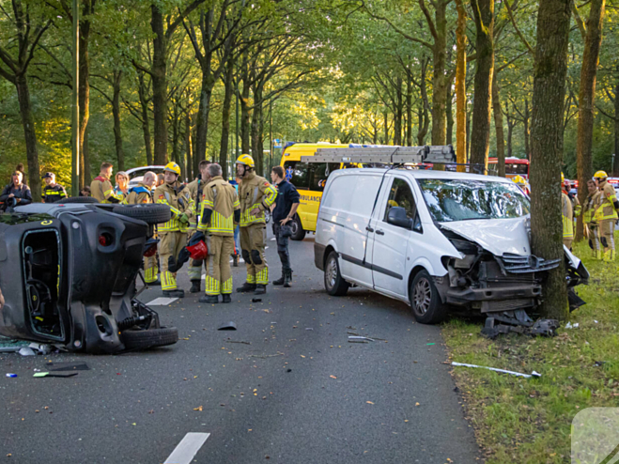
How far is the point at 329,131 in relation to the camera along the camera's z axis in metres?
72.9

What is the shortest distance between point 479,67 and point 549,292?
31.1ft

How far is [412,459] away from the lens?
5.04 metres

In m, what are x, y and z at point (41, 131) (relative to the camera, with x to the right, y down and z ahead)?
(-12.83, -4.84, 39.23)

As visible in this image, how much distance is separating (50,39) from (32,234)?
85.5 ft

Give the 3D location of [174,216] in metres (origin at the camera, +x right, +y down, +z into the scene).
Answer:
(-2.06, -0.24, 12.43)

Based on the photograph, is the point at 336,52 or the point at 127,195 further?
the point at 336,52

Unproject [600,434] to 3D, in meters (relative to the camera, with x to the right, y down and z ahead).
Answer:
(1.94, 1.35, 5.47)

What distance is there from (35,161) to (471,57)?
14.8 metres

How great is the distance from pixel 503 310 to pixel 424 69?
33.3 meters

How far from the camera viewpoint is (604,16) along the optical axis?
24705 mm

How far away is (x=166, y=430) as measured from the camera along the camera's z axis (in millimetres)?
5533

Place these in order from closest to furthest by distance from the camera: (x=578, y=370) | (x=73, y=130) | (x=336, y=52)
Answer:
(x=578, y=370), (x=73, y=130), (x=336, y=52)

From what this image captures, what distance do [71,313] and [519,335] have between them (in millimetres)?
4836

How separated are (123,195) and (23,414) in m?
8.13

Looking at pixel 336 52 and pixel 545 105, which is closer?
pixel 545 105

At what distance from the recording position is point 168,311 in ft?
35.3

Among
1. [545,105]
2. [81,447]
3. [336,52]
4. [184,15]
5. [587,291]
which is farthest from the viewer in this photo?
[336,52]

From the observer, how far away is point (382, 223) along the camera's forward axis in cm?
1134

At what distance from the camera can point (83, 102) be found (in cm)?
2252

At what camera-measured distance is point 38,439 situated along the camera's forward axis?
5294 millimetres

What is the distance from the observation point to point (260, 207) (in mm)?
12235

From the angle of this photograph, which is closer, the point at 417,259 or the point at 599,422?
the point at 599,422
